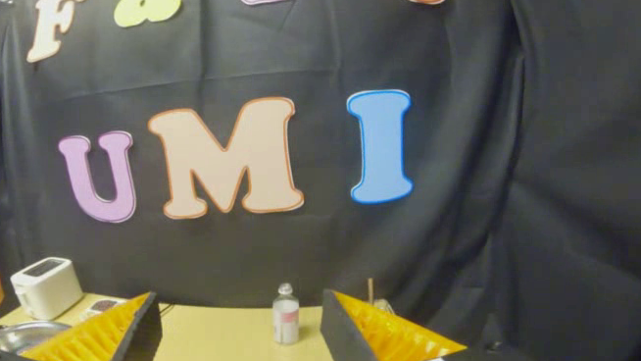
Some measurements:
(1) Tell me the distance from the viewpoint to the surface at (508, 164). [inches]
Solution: About 33.5 inches.
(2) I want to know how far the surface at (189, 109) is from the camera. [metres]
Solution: About 0.702 metres.
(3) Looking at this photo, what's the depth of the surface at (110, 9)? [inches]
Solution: About 23.6 inches.
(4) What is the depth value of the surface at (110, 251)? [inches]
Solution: About 29.1 inches.
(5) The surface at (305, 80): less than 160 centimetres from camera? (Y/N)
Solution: Y.
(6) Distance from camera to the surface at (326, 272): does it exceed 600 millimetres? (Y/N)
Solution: Y.
